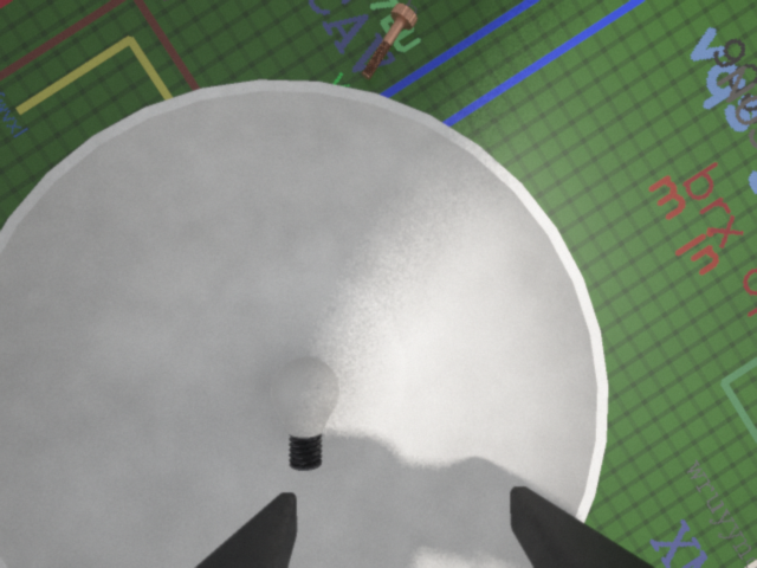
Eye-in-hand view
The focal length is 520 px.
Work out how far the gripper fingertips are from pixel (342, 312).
About 7 centimeters from pixel (342, 312).
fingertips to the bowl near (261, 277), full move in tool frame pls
Move the gripper 5 centimeters left, 7 centimeters up and 4 centimeters forward.
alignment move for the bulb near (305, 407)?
Jog 3 centimeters left and 3 centimeters up.
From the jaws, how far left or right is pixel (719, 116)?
13 centimeters right, more or less.
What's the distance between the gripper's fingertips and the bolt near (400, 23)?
The fingertips are 17 centimeters from the bolt near (400, 23).
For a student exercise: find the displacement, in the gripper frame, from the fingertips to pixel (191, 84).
Head 8 centimeters left, 14 centimeters up and 5 centimeters forward.
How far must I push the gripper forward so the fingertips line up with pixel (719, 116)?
5 centimeters forward.
